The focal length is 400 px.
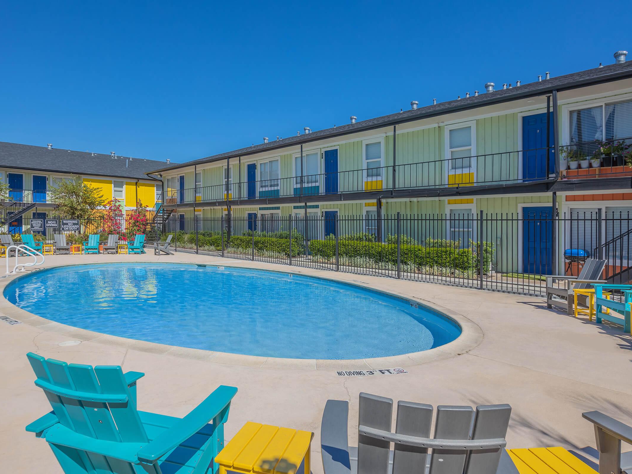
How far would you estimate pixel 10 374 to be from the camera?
444cm

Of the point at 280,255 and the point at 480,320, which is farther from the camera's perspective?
the point at 280,255

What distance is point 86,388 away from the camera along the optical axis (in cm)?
202

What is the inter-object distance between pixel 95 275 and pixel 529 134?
1747cm

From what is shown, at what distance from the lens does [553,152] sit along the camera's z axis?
14.0 meters

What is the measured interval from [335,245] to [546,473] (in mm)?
14484

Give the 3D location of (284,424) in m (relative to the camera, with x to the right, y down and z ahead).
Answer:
(-0.28, 1.62, 3.41)

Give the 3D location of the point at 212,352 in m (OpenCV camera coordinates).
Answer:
(-1.42, 1.58, 5.35)

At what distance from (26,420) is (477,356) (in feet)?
16.9

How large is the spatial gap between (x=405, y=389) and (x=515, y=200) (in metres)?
13.2

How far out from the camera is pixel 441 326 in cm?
790

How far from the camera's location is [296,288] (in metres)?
12.9

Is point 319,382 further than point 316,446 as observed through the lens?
Yes

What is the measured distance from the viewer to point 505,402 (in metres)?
3.98

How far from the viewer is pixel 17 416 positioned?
3476mm

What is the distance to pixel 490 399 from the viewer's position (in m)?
4.05

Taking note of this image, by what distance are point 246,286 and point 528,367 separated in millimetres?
9640

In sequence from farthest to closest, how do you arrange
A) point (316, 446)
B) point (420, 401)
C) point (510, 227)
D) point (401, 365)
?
1. point (510, 227)
2. point (401, 365)
3. point (420, 401)
4. point (316, 446)

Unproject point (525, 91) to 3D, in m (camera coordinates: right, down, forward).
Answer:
(6.73, -4.67, 12.99)

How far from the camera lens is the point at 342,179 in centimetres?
2101

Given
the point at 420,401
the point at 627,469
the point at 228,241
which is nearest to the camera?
the point at 627,469

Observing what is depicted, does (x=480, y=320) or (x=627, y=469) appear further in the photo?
(x=480, y=320)

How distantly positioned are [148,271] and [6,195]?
17.9m
